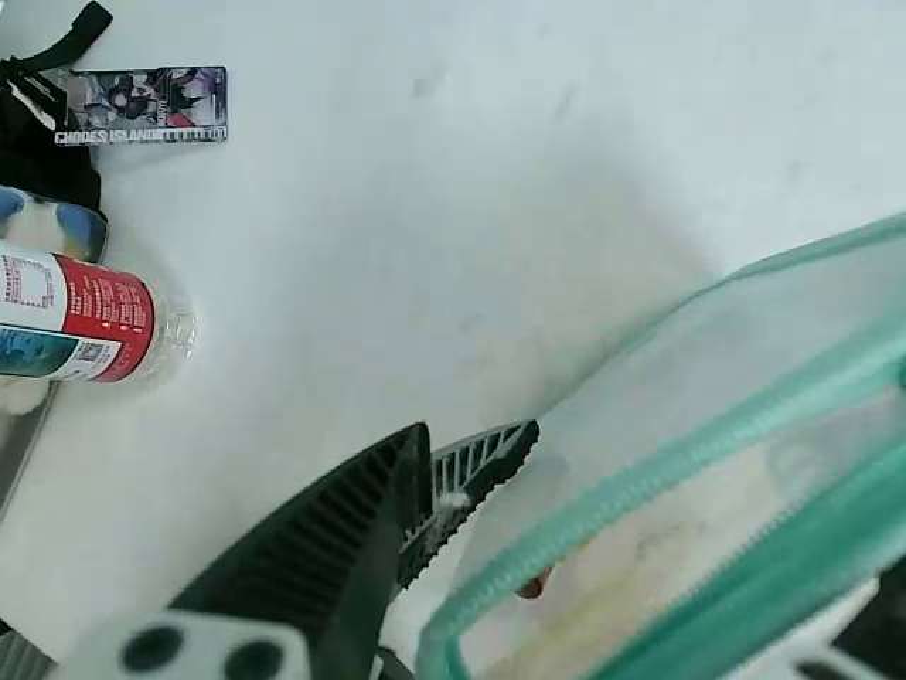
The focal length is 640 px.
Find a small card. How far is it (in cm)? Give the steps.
Location: (159, 105)
Opposite edges: (70, 107), (226, 104)
Span in pixels = √((226 − 70)² + (107 − 104)²) = 156 px
Actual span ≈ 9.2 cm
Distance = focal length × actual span ÷ span in pixels = 640 × 9.2 ÷ 156 = 37.7 cm
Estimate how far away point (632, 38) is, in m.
0.32
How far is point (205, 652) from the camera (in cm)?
7.1
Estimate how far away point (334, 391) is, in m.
0.34
